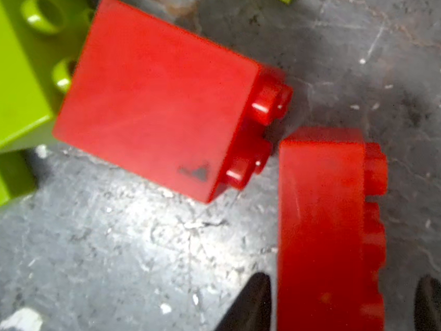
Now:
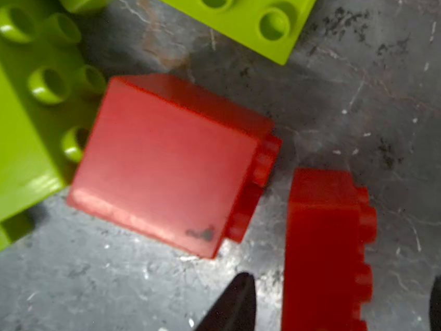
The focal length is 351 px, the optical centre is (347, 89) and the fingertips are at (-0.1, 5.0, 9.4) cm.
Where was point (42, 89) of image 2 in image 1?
[37, 18]
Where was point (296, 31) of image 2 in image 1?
out of view
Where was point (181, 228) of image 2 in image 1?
[172, 164]
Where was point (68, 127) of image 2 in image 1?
[61, 58]
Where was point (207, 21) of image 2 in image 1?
out of view
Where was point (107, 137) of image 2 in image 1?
[96, 61]
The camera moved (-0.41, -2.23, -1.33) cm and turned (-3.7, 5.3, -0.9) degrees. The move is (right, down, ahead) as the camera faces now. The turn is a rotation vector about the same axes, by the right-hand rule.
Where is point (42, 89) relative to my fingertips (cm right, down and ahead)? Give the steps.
Match in image 1: (37, 18)
Lens distortion: small
With the camera's turn undone = (37, 18) rotated by (3.7, -5.3, 0.9) degrees = (-31, -20)
Shift in y = -20 - 89 = -109 px
Pixels from centre = -20 - 89 = -109 px
Depth = (focal length * move down - pixels from centre * move ahead) / shift = (351 * (-2.23) - (-109) * (-1.33)) / (-109) = (-782.73 - 144.97) / (-109) = -927.7 / (-109) = 8.5 cm
Right of the camera = (x - centre x) * depth / focal length = (42 - 347) * 8.5 / 351 = -7.4 cm
Down from the camera = (y - centre y) * depth / focal length = (89 - 89) * 8.5 / 351 = 0.0 cm
Offset = (right, down, depth) - fingertips = (-7.4, 0.0, 8.5) - (-0.1, 5.0, 9.4) = (-7.3, -5.0, -0.9) cm
Is that point where the fingertips would close? no
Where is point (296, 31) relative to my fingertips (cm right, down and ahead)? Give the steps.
Match in image 1: out of view, so can't triangulate
Estimated depth ≈ 9.8 cm
Right of the camera = (x - centre x) * depth / focal length = (296 - 347) * 9.8 / 351 = -1.4 cm
Down from the camera = (y - centre y) * depth / focal length = (31 - 89) * 9.8 / 351 = -1.6 cm
Offset = (right, down, depth) - fingertips = (-1.4, -1.6, 9.8) - (-0.1, 5.0, 9.4) = (-1.3, -6.6, 0.4) cm
Is that point where the fingertips would close? no
